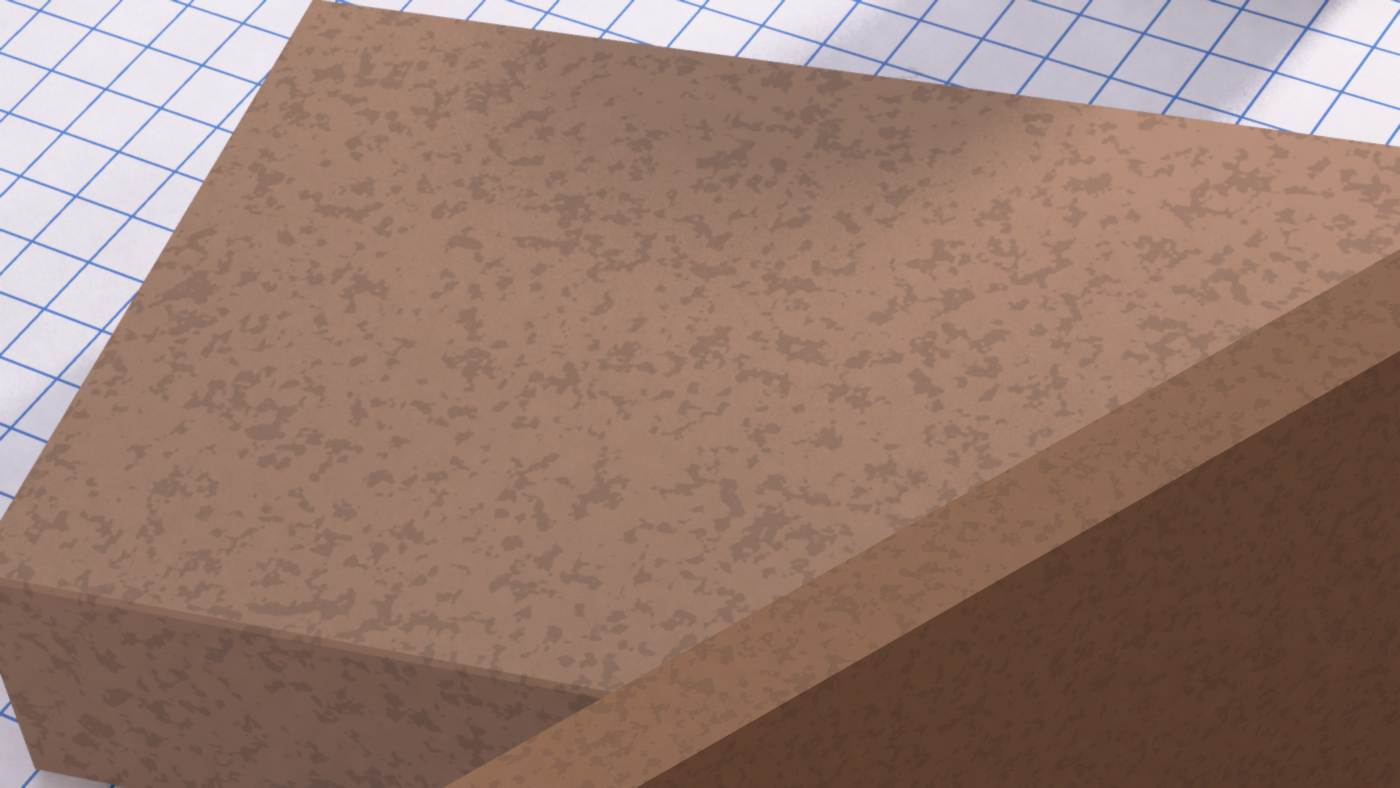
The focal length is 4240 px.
<question>Please tell me the depth of the surface at (x=773, y=85) as seen from the camera. (Unit: m) Digits only.</question>
<answer>0.680</answer>
<question>Estimate how far the surface at (x=983, y=100) lies from the surface at (x=450, y=225) in the physical scene. (Unit: m) Digits only.</question>
<answer>0.087</answer>
<question>i need the depth for the surface at (x=450, y=225)
(Unit: m) Digits only.</question>
<answer>0.666</answer>
<question>How far apart are the surface at (x=1157, y=212) and the surface at (x=509, y=163) in real space, point to point (m)? Digits only.</question>
<answer>0.104</answer>
<question>I want the one farther from the camera, the surface at (x=1007, y=525) or the surface at (x=47, y=759).</question>
<answer>surface at (x=47, y=759)</answer>
<question>So how far away from us is the surface at (x=1157, y=212) in this picture (m)? Digits only.</question>
<answer>0.649</answer>
